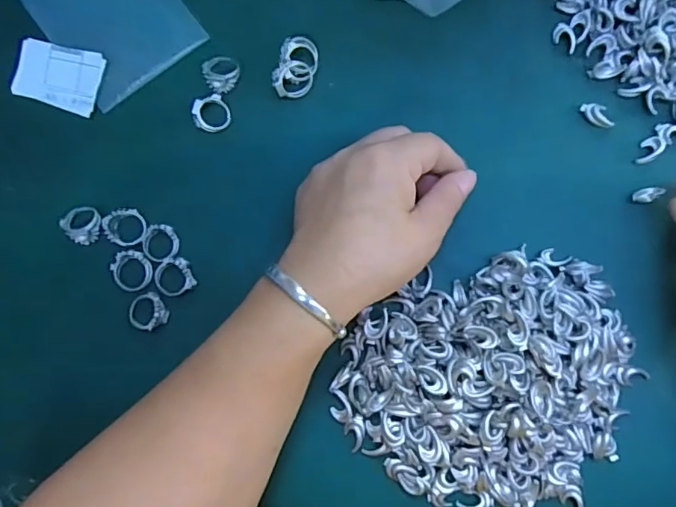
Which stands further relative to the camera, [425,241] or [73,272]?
[73,272]

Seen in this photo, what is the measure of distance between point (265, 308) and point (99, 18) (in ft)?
0.728

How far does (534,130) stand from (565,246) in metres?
0.074

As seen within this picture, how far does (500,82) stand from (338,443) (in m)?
0.239

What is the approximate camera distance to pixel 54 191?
324 millimetres

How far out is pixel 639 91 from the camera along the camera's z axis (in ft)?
1.006

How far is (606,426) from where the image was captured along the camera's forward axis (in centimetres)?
27.7

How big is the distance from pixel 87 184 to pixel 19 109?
0.064 meters

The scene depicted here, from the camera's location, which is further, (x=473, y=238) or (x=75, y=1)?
(x=75, y=1)

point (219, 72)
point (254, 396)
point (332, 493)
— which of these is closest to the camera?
point (254, 396)

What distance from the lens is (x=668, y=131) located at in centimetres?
30.2

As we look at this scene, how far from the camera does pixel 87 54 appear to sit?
1.090 feet

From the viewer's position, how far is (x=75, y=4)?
339mm

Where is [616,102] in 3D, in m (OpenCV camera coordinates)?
(0.170, -0.092, 0.309)

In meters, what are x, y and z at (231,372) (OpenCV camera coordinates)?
(-0.048, 0.055, 0.240)

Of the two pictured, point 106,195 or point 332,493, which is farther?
point 106,195

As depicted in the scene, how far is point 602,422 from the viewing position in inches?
11.02

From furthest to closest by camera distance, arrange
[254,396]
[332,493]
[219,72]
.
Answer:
1. [219,72]
2. [332,493]
3. [254,396]

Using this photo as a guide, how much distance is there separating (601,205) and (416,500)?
0.667ft

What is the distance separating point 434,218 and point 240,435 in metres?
0.140

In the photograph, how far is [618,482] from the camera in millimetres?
278

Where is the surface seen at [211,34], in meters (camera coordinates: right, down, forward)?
(-0.078, -0.135, 0.333)

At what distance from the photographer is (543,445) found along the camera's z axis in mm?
265
